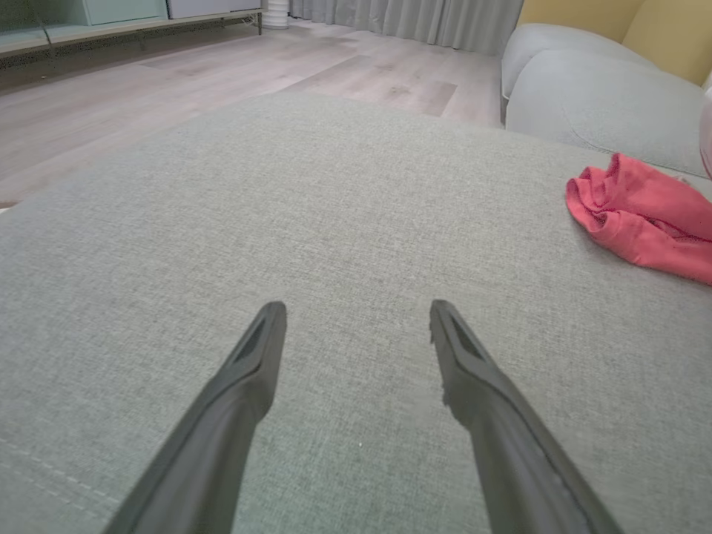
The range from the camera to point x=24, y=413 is 5.4 inches.
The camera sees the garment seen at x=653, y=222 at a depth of 9.3 inches.
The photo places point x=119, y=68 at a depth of 64.8 inches.
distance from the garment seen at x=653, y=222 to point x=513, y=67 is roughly 70.7 inches
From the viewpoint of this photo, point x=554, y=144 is 15.0 inches away.
